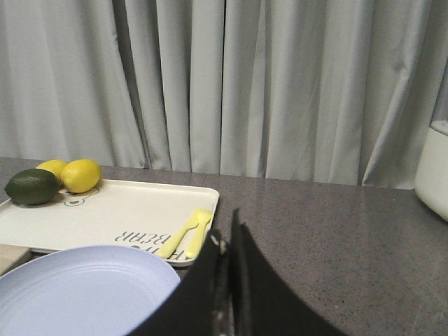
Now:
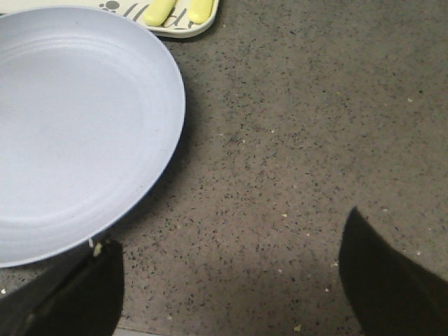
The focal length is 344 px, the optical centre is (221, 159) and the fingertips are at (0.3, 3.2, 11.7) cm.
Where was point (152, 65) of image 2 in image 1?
[160, 280]
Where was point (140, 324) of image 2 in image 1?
out of view
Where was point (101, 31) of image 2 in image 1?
[129, 260]
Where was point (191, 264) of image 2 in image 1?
out of view
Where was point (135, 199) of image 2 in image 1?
out of view
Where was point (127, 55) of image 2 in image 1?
[144, 275]
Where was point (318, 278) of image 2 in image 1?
out of view
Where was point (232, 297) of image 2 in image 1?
out of view
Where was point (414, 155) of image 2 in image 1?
out of view
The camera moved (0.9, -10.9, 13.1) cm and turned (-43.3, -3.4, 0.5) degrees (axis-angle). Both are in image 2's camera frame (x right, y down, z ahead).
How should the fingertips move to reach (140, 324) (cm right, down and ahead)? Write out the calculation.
In image 1: out of view, so can't triangulate
Estimated depth ~ 21.4 cm
Right of the camera ~ -5.0 cm
Down from the camera ~ 10.1 cm
From the fingertips = (right, down, depth) - fingertips = (-5.0, 10.1, 21.4) - (0.3, 3.2, 11.7) = (-5.3, 6.9, 9.7) cm
Between the fingers? no
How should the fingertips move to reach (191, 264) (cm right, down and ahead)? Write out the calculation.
In image 1: out of view, so can't triangulate
Estimated depth ~ 23.1 cm
Right of the camera = (x - centre x) * depth / focal length = (191 - 221) * 23.1 / 344 = -2.0 cm
Down from the camera = (y - centre y) * depth / focal length = (264 - 159) * 23.1 / 344 = 7.1 cm
From the fingertips = (right, down, depth) - fingertips = (-2.0, 7.1, 23.1) - (0.3, 3.2, 11.7) = (-2.3, 3.9, 11.4) cm
Between the fingers? no
